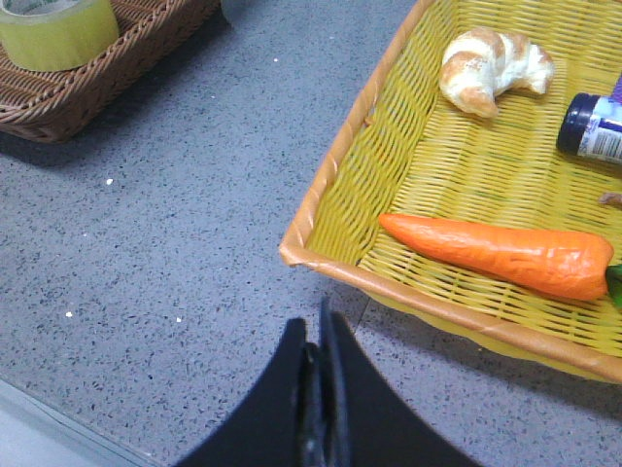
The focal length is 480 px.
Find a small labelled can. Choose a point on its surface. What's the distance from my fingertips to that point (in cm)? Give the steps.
Where the fingertips would meet: at (320, 353), depth ≈ 11.7 cm
Small labelled can: at (590, 131), depth ≈ 36.5 cm
Forward = object depth − fingertip depth = 36.5 − 11.7 = 24.8 cm
Right of the fingertips ≈ 21.1 cm
Down from the fingertips ≈ -10.0 cm
Total distance = √(forward² + right² + down²) = √(24.8² + 21.1² + (-10.0)²) = 34.1 cm
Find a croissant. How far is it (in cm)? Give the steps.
Pixel: (487, 62)
Edge pixels: (442, 64), (548, 84)
Size in pixels = √((548 − 442)² + (84 − 64)²) = 108 px
True size ≈ 9.3 cm
Distance from the camera = focal length × true size ÷ size in pixels = 480 × 9.3 ÷ 108 = 41.3 cm
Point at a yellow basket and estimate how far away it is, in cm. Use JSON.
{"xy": [406, 153], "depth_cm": 39.2}
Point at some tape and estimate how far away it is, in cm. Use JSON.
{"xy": [46, 34], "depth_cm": 43.7}
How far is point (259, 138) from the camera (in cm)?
42.8
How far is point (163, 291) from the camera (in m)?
0.330
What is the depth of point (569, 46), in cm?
46.9
